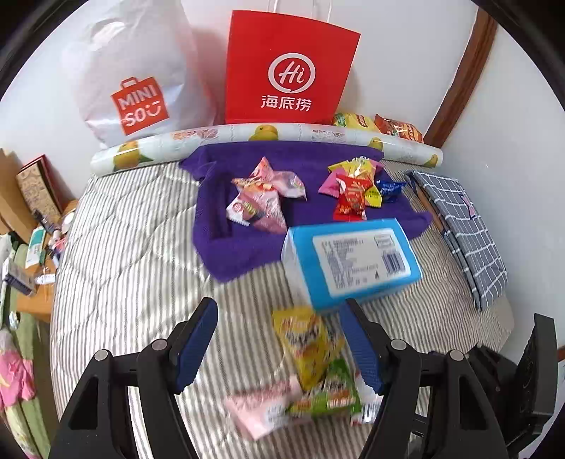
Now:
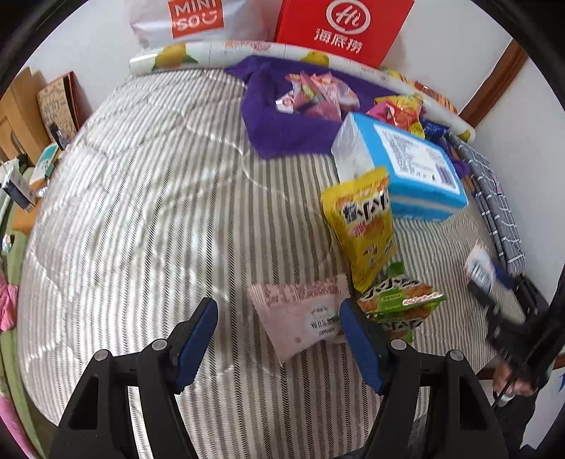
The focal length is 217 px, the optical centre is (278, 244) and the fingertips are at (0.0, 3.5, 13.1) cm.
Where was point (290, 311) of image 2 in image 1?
[252, 413]
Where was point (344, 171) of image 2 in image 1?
[291, 283]
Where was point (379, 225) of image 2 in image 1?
[313, 348]
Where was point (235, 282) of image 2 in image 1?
[214, 392]
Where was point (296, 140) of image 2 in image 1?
[246, 260]
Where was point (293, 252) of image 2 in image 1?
[253, 365]
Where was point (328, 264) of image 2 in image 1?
[282, 370]
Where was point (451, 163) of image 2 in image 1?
[403, 235]
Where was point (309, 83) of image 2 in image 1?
[249, 200]
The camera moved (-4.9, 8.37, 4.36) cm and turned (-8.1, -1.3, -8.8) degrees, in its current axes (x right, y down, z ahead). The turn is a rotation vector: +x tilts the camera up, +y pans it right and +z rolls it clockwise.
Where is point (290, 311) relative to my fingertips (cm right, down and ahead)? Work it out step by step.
Match in image 1: (252, 413)
Lens distortion: too large to triangulate
Estimated depth ≈ 12.8 cm
Right of the camera = (x - centre x) × depth / focal length = (290 - 278) × 12.8 / 217 = 0.7 cm
Down from the camera = (y - centre y) × depth / focal length = (311 - 244) × 12.8 / 217 = 4.0 cm
Offset = (right, down, depth) - fingertips = (0.7, 4.0, 12.8) - (0.0, 3.5, 13.1) = (0.7, 0.5, -0.3) cm
Is that point where the fingertips would close? yes
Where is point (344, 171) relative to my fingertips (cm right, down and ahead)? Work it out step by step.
Match in image 1: (291, 283)
Lens distortion: too large to triangulate
Estimated depth ≈ 19.8 cm
Right of the camera ≈ 6.4 cm
Down from the camera ≈ -7.2 cm
Offset = (right, down, depth) - fingertips = (6.4, -7.2, 19.8) - (0.0, 3.5, 13.1) = (6.4, -10.7, 6.7) cm
Is that point where the fingertips would close? no
